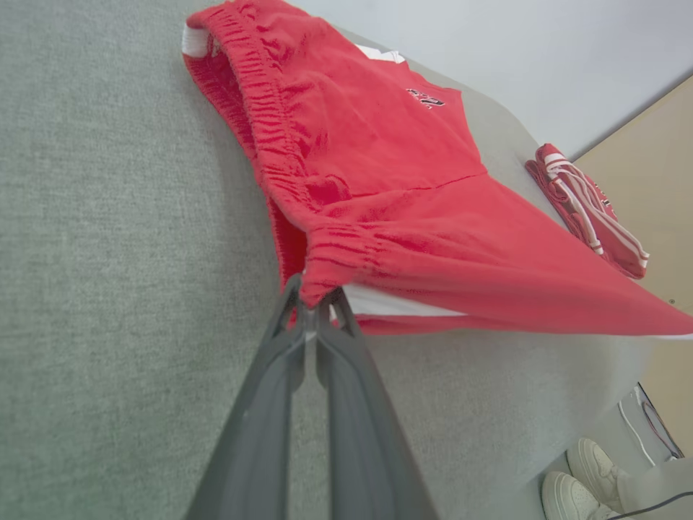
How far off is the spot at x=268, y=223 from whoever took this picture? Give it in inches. 7.0 inches from the camera.
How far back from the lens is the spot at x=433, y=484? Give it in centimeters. Roughly 17.4 centimeters from the viewpoint.
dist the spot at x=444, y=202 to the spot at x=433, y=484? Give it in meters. Straight line: 0.166 meters.
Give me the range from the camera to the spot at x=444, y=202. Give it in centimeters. It's about 24.1 centimeters away.
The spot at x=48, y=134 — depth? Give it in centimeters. It's about 13.0 centimeters away.
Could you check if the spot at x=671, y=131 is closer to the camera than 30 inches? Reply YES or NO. NO.
